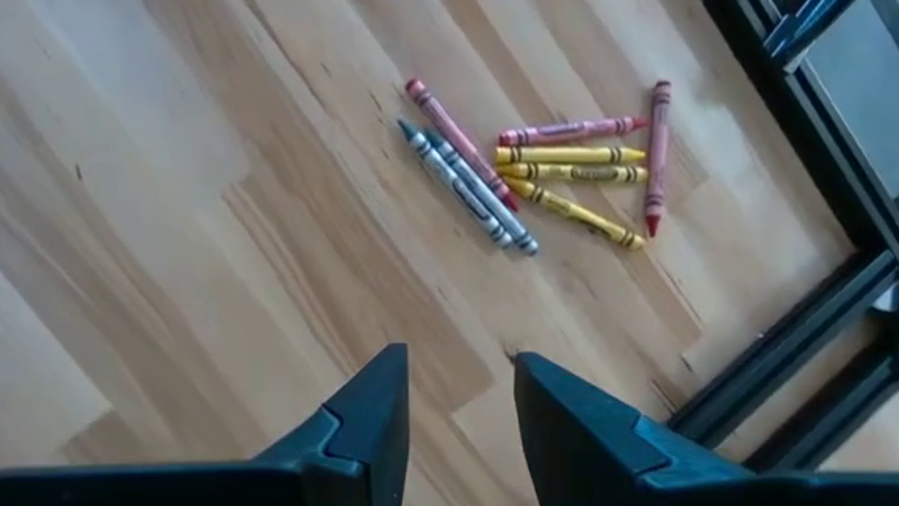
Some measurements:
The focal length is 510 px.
### Which direction, left or right, is a sideways-moving arm going if it passes over the yellow crayon at (622, 235) before the red crayon at (426, 102)? Answer in JSON.
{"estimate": "left"}

### If you reflected this image in a mirror held along its side edge, would the reflection show the red crayon at (426, 102) to the left or right of the yellow crayon at (622, 235)? Answer in JSON.
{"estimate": "right"}

### Scanning the photo from top to bottom, do you reach the red crayon at (426, 102) before the yellow crayon at (622, 235)? Answer in JSON.
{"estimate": "yes"}

### Rejecting the object shown lower in the frame, which of the red crayon at (426, 102) or the yellow crayon at (622, 235) would be chosen? Answer in JSON.
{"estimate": "the red crayon"}

